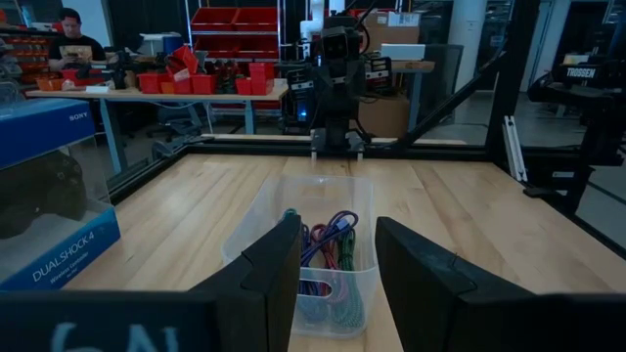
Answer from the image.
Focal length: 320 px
- If I'm looking through this camera, how far away is the blue box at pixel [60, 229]? No need to be exact. Use a full sentence.
- The blue box has a depth from the camera of 14 inches.
- lateral offset of the blue box from the gripper fingers? No need to be exact. Use a full sentence.
- Compared with the fingertips, the blue box sits off to the side by 12 inches to the left.
